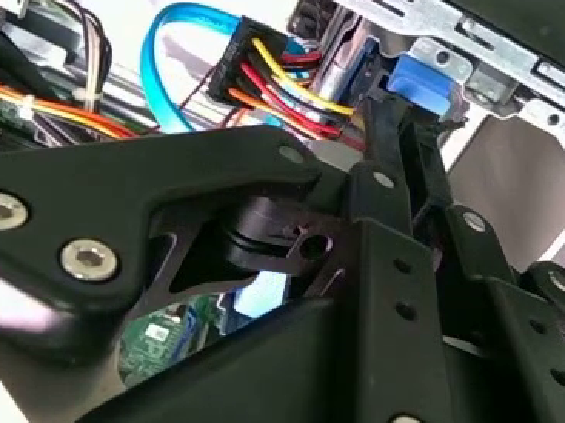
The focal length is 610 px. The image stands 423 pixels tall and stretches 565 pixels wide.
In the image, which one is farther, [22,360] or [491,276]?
[491,276]

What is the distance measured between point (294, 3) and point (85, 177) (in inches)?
9.65

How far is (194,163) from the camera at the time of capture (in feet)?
0.319

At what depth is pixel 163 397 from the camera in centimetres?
6.5

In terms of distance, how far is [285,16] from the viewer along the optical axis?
309 millimetres

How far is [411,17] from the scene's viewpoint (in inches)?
5.47

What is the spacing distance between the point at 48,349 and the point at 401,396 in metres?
0.039

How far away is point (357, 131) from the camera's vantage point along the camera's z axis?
14.9 cm

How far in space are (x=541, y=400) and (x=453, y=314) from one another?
33mm

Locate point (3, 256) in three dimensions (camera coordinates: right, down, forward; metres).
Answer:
(-0.030, 0.005, 0.068)

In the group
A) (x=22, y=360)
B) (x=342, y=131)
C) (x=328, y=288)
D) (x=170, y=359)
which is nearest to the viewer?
(x=22, y=360)

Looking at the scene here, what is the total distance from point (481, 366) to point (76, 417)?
0.055 meters

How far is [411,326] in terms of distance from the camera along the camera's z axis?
7.9cm

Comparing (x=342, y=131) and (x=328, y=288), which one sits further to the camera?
(x=342, y=131)

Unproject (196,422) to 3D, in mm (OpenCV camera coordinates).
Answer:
(-9, 21, 64)

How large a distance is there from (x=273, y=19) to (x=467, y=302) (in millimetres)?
238

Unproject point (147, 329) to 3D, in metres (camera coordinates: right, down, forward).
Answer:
(-0.087, 0.077, 0.410)

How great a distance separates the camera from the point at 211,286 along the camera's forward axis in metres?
0.110

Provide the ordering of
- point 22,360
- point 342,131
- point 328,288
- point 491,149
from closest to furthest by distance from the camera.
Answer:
point 22,360 < point 328,288 < point 342,131 < point 491,149

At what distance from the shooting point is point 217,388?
0.069 metres

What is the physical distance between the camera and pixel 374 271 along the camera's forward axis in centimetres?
8.6

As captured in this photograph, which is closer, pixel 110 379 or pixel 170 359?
pixel 110 379

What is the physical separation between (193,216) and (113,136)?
0.168 metres
